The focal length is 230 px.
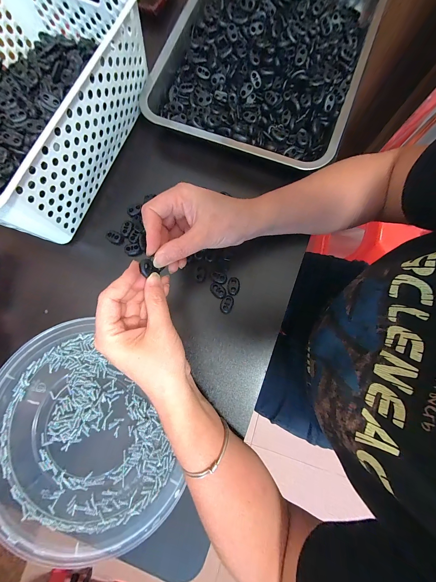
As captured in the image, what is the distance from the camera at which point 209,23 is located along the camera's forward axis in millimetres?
343

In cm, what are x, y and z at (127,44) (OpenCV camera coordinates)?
(-10.5, -28.3, 26.7)

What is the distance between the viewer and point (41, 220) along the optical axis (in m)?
0.25

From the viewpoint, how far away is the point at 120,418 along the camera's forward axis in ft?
0.88

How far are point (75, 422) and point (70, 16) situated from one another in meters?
0.54

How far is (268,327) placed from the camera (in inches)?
14.10

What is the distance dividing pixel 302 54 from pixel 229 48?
0.10 meters

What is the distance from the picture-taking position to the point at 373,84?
758 mm

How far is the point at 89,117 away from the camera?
0.834 feet

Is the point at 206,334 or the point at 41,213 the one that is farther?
the point at 206,334

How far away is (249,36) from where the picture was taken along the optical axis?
31.8 cm

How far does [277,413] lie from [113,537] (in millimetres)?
303

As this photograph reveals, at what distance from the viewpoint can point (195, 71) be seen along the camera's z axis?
330mm

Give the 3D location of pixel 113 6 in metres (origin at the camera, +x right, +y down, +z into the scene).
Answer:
(-0.130, -0.353, 0.288)

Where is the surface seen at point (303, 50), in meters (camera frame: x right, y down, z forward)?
(0.117, -0.327, 0.315)

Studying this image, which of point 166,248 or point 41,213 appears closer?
point 166,248

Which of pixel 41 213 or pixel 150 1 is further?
pixel 150 1

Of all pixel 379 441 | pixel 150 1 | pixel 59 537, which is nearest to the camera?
pixel 379 441

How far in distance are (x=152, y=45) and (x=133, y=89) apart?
203mm

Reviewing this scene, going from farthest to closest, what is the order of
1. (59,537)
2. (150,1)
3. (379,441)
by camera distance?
(150,1)
(59,537)
(379,441)

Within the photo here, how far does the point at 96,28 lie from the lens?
32.0 cm

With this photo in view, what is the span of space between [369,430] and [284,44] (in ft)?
1.53

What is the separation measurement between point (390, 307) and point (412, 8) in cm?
87.2
